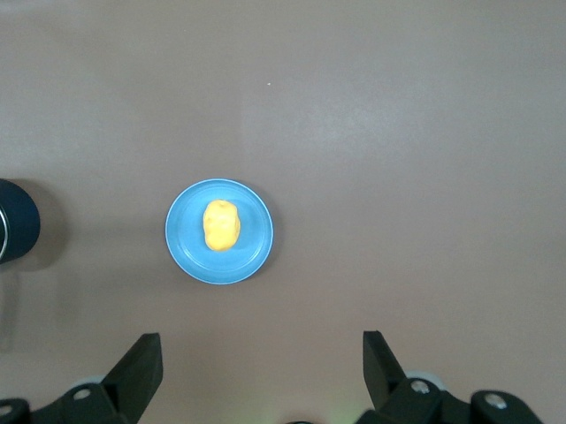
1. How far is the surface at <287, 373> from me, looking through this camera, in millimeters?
Roughly 697 mm from the viewpoint.
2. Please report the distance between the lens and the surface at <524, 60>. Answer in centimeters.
The camera is 60.2 cm from the surface at <524, 60>.
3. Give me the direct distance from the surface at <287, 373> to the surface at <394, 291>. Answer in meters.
Roughly 0.273 m.
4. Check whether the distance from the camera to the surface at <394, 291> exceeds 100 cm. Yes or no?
no
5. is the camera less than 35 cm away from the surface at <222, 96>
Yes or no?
no
